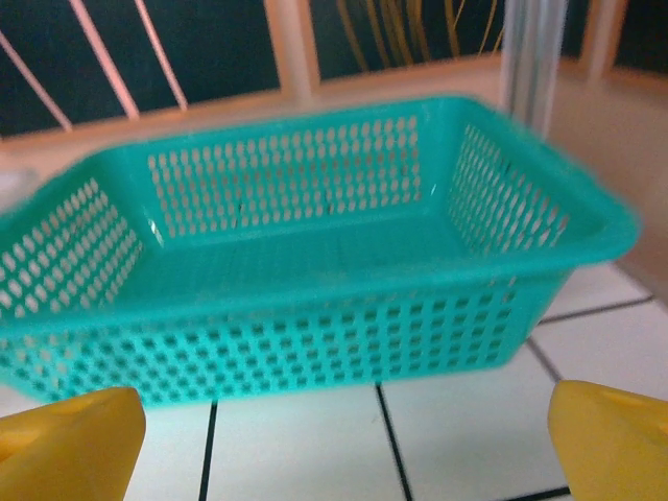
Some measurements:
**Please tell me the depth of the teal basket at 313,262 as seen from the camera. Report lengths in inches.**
about 14.0 inches

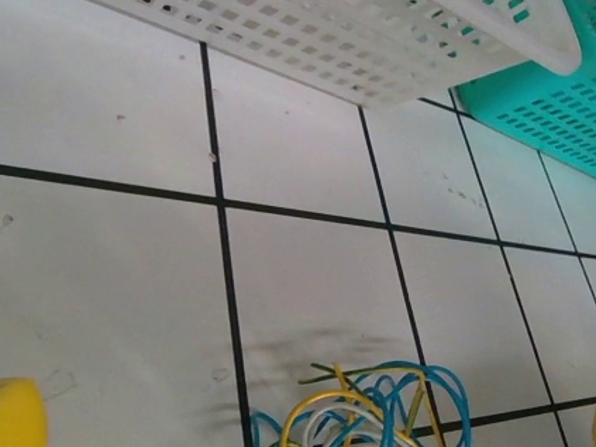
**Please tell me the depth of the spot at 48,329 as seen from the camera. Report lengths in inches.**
about 6.8 inches

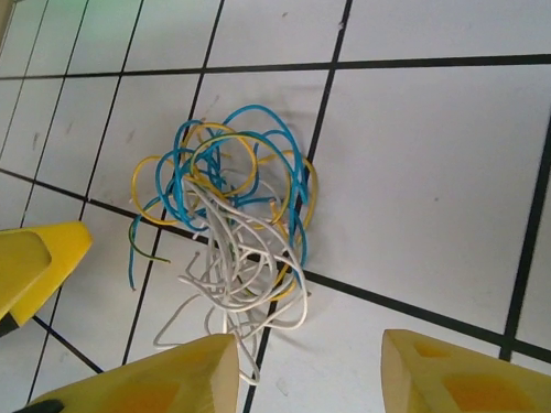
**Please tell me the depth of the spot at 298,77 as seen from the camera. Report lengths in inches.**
about 8.7 inches

